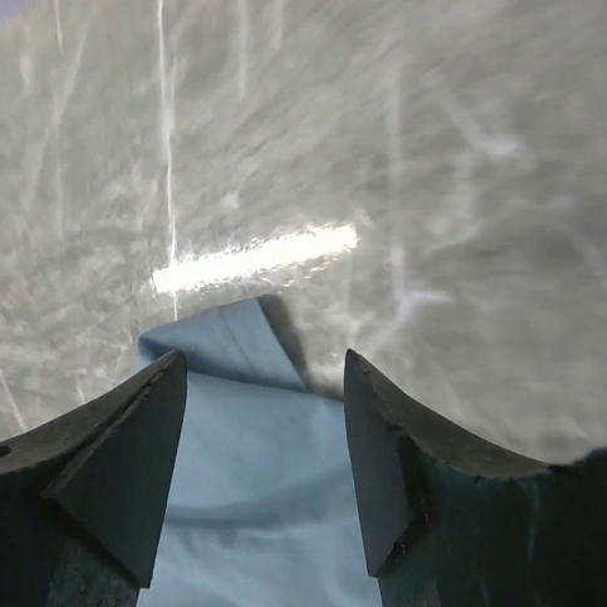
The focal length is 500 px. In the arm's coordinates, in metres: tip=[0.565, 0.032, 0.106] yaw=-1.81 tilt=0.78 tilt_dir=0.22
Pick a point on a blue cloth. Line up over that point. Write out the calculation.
Blue cloth: pixel (261, 531)
Where the gripper would land: (347, 307)
Offset right in the image ≈ -0.047 m
Offset up in the image ≈ -0.130 m
Image right, in the arm's axes = (cos(yaw), sin(yaw)) = (cos(-1.81), sin(-1.81)) = (-0.237, -0.972)
Image up, in the arm's axes = (-sin(yaw), cos(yaw)) = (0.972, -0.237)
Move = offset right · image right + offset up · image up = -0.047 · (-0.237, -0.972) + (-0.130) · (0.972, -0.237) = (-0.115, 0.076) m
Target = tip + move = (0.565, 0.032) + (-0.115, 0.076) = (0.450, 0.108) m
Distance to move = √((-0.115)² + 0.076²) = 0.138 m
Lined up already (within 0.02 m)? 0.138 ≥ 0.02, so no
